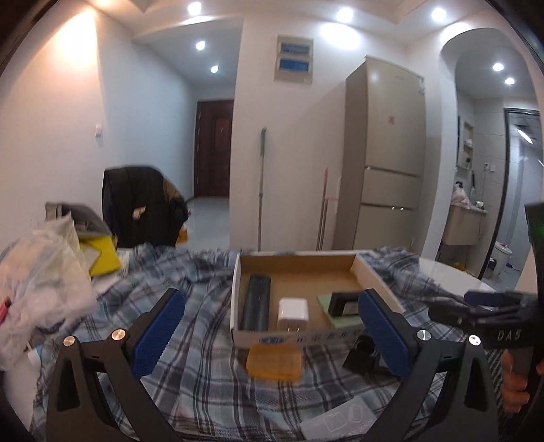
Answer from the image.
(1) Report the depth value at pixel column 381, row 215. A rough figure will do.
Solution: Pixel column 381, row 215 sits about 1.3 m away.
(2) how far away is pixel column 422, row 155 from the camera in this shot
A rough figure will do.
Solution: I'd estimate 1.2 m.
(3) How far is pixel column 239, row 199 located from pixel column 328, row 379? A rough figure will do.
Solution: They're about 1.7 m apart.
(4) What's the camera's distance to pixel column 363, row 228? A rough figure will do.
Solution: Roughly 1.4 m.
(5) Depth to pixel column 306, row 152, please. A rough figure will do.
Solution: It's about 1.6 m away.
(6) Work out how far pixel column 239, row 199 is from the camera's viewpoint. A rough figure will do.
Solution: 1.8 m from the camera.
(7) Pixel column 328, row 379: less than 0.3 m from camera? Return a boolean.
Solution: True
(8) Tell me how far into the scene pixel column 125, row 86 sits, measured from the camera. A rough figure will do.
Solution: Its depth is about 1.4 m.
